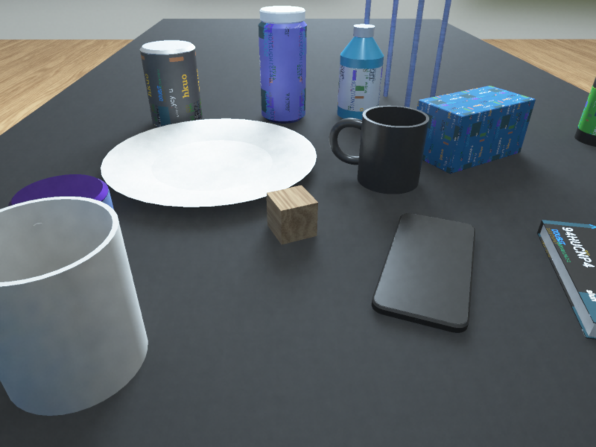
- If I'm looking through this camera, how far away is the spot at pixel (173, 30)? [metres]
- 1.34 m
- How much distance separates the camera from the bottle at (360, 74)? [metres]
- 0.65 m
- depth of the box at (474, 127)
[metres]
- 0.52 m
